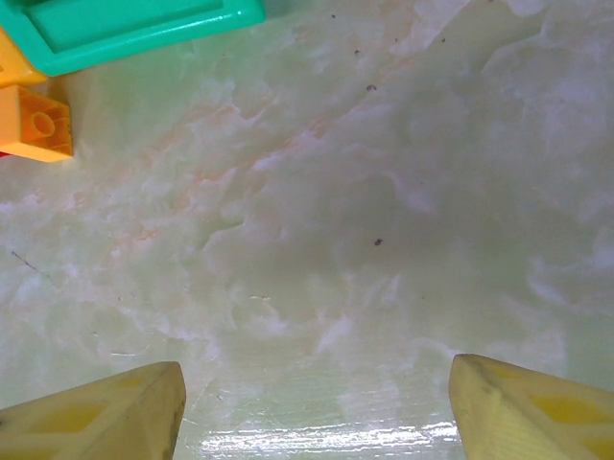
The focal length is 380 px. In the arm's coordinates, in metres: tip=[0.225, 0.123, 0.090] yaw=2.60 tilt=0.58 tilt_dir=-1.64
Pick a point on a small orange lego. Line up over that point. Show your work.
Small orange lego: pixel (35, 128)
Where the gripper would land: (367, 322)
Error right in the picture ≈ -0.169 m
Error up in the picture ≈ 0.102 m
Picture right, in the arm's axes = (cos(yaw), sin(yaw)) = (cos(2.60), sin(2.60)) = (-0.857, 0.516)
Picture up, in the arm's axes = (-sin(yaw), cos(yaw)) = (-0.516, -0.857)
Move = error right × picture right + error up × picture up = -0.169 × (-0.857, 0.516) + 0.102 × (-0.516, -0.857) = (0.092, -0.175) m
Goal = tip + move = (0.225, 0.123) + (0.092, -0.175) = (0.317, -0.052) m
Length of the move = √(0.092² + (-0.175)²) = 0.198 m
Lined up before moving (within 0.02 m)? 0.198 ≥ 0.02, so no
